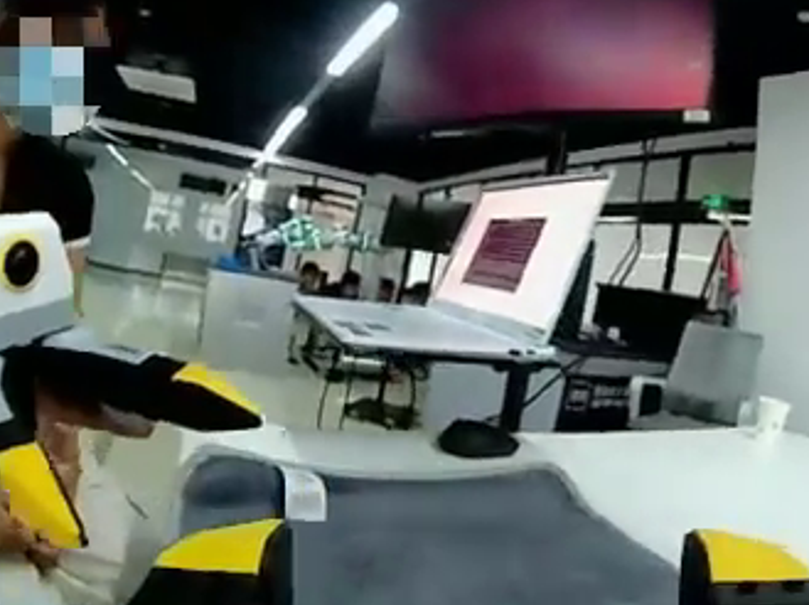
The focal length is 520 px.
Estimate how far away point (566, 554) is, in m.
0.353
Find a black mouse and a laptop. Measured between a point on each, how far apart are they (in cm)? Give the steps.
Black mouse: at (468, 438), depth ≈ 57.4 cm
Laptop: at (522, 242), depth ≈ 74.1 cm
Offset across the image ≈ 25.2 cm
Depth offset = 74.1 - 57.4 = 16.7 cm
Distance = √(offset across the image² + depth offset²) = √(25.2² + 16.7²) = 30.2 cm
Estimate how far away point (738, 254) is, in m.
2.693
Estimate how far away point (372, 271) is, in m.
4.901
